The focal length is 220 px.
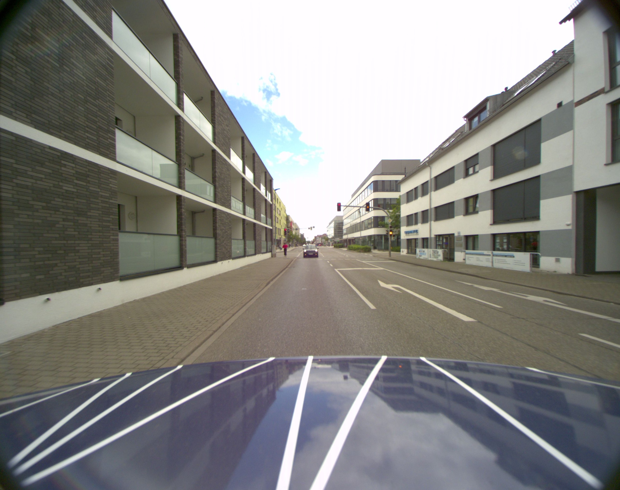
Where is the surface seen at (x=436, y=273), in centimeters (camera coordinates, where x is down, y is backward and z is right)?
(142, -1182, 678)

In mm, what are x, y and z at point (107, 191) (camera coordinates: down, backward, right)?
(-1309, -5083, -4753)

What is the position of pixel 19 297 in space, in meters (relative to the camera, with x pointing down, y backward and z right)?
(0.82, -3.52, -4.73)

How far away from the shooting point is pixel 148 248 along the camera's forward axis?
21.1ft

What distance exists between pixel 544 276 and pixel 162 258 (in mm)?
14940

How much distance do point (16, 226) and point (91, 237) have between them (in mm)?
1181

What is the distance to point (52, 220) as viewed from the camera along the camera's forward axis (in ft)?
13.2

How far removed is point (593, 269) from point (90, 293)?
56.3 ft

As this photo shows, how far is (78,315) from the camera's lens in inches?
175

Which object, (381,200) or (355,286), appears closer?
(355,286)

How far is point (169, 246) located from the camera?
7.67m

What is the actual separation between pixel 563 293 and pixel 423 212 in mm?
16627

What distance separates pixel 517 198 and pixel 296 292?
523 inches

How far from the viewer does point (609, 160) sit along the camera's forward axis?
27.2 ft

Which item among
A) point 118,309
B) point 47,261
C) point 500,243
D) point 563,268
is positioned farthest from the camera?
point 500,243

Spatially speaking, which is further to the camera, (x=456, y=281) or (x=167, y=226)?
(x=456, y=281)

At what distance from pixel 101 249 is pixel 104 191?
135cm

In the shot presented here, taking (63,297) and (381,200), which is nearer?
(63,297)

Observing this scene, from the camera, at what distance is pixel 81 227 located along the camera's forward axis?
4.50 metres

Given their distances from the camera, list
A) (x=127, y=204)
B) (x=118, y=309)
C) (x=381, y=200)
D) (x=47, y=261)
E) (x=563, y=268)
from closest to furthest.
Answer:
(x=47, y=261) < (x=118, y=309) < (x=127, y=204) < (x=563, y=268) < (x=381, y=200)

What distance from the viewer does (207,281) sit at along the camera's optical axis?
9496 mm

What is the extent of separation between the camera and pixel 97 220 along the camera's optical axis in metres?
4.86

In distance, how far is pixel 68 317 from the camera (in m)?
4.26
